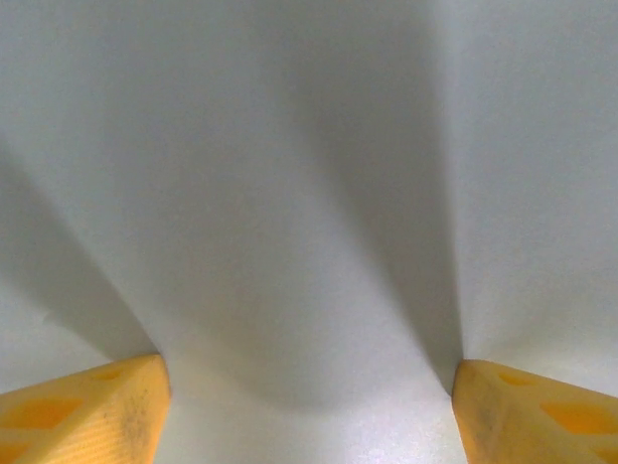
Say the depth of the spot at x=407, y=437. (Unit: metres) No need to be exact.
Roughly 0.10 metres from the viewpoint.
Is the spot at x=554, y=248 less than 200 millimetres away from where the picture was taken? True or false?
true
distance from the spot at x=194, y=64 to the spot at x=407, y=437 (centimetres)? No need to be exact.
Estimated: 10 centimetres.
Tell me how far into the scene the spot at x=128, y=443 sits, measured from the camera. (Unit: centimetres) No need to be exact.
Roughly 8 centimetres from the viewpoint.
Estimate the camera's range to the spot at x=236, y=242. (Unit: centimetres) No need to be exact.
8 centimetres from the camera.
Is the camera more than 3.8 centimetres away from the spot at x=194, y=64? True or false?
true
